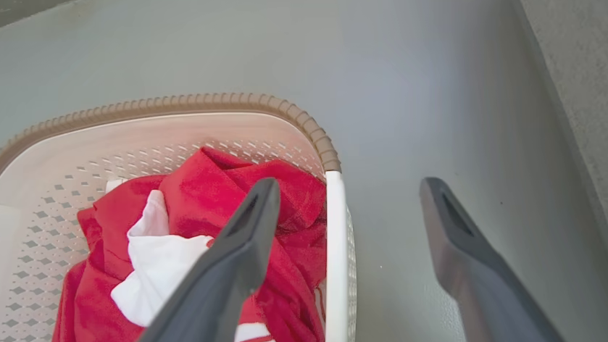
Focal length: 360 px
Prompt: What's nearer the camera in this picture, the spot at (88, 235) or the spot at (47, 149)? Answer in a sentence.
Response: It looks like the spot at (47, 149) is nearer.

Prompt: What's nearer the camera in this picture, the spot at (248, 228) or the spot at (346, 177)? Answer in a sentence.
Response: It looks like the spot at (248, 228) is nearer.

Prompt: What's nearer the camera in this picture, the spot at (367, 87) or the spot at (38, 35)? Answer in a sentence.
Response: It looks like the spot at (367, 87) is nearer.

Prompt: How far away does the spot at (288, 216) sit from the point where this was shot? In millimeters, please. No need to be exact. Tell me briefly.
Response: About 263 millimeters.

Prompt: How far is the spot at (346, 177) away from the spot at (38, 35)? In millimeters, please. No need to be exact. Tell me briefly.
Response: Roughly 528 millimeters in a straight line.

